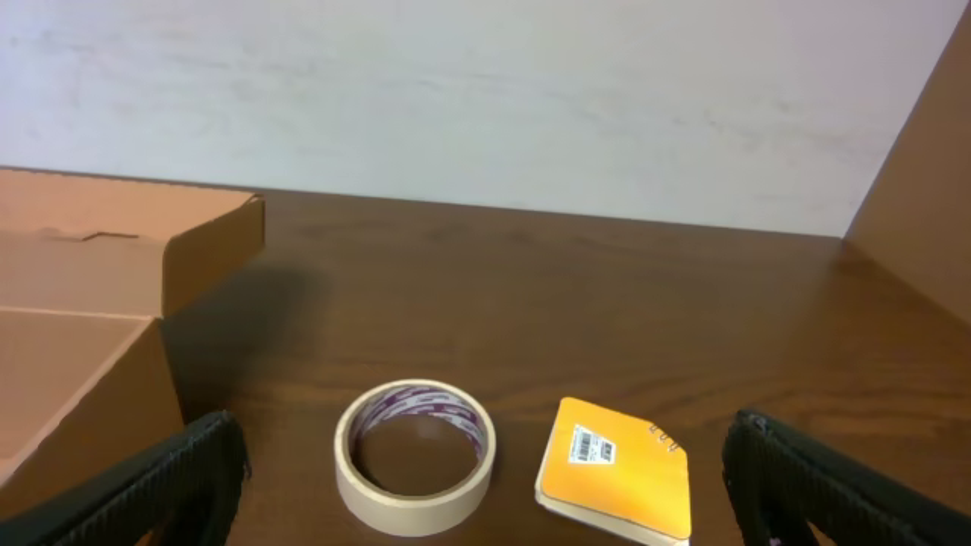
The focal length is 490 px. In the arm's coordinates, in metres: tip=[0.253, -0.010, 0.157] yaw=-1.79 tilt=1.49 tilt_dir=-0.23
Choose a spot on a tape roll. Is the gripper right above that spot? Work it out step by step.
Tape roll: at (416, 452)
Spot straight below the gripper: below the image
Error right in the image ≈ -0.026 m
Error up in the image ≈ 0.139 m
Image right, in the arm's axes = (cos(yaw), sin(yaw)) = (cos(-1.79), sin(-1.79)) = (-0.217, -0.976)
Image up, in the arm's axes = (-sin(yaw), cos(yaw)) = (0.976, -0.217)
Move = error right × image right + error up × image up = -0.026 × (-0.217, -0.976) + 0.139 × (0.976, -0.217) = (0.141, -0.005) m
Target = tip + move = (0.253, -0.010) + (0.141, -0.005) = (0.394, -0.015) m
Length of the move = √(0.141² + (-0.005)²) = 0.141 m
Lined up (within 0.02 m)? 0.141 ≥ 0.02, so no
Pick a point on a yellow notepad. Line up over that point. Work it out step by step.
Yellow notepad: at (616, 470)
Spot straight below the gripper: below the image
Error right in the image ≈ 0.090 m
Error up in the image ≈ 0.122 m
Image right, in the arm's axes = (cos(yaw), sin(yaw)) = (cos(-1.79), sin(-1.79)) = (-0.217, -0.976)
Image up, in the arm's axes = (-sin(yaw), cos(yaw)) = (0.976, -0.217)
Move = error right × image right + error up × image up = 0.090 × (-0.217, -0.976) + 0.122 × (0.976, -0.217) = (0.100, -0.114) m
Target = tip + move = (0.253, -0.010) + (0.100, -0.114) = (0.353, -0.124) m
Length of the move = √(0.100² + (-0.114)²) = 0.152 m
Lined up before moving (within 0.02 m)? 0.152 ≥ 0.02, so no
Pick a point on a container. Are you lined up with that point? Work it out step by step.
Container: at (84, 357)
Spot straight below the gripper: below the image
Error right in the image ≈ -0.182 m
Error up in the image ≈ 0.115 m
Image right, in the arm's axes = (cos(yaw), sin(yaw)) = (cos(-1.79), sin(-1.79)) = (-0.217, -0.976)
Image up, in the arm's axes = (-sin(yaw), cos(yaw)) = (0.976, -0.217)
Move = error right × image right + error up × image up = -0.182 × (-0.217, -0.976) + 0.115 × (0.976, -0.217) = (0.152, 0.153) m
Target = tip + move = (0.253, -0.010) + (0.152, 0.153) = (0.405, 0.143) m
Length of the move = √(0.152² + 0.153²) = 0.216 m
Lined up (within 0.02 m)? 0.216 ≥ 0.02, so no
